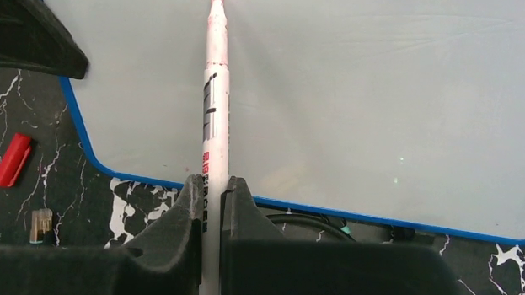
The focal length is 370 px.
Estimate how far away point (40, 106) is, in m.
0.282
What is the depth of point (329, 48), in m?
0.151
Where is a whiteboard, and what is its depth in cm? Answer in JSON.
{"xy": [412, 54], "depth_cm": 14.8}
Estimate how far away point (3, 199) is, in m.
0.271
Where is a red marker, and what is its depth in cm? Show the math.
Pixel: (15, 156)
Edge pixels: (0, 187), (25, 135)
Size in the image = √((25 - 0)² + (187 - 135)²) = 58 px
Physical size ≈ 4.1 cm
Distance from the camera = focal length · physical size / size in the image = 370 · 4.1 / 58 = 26.2 cm
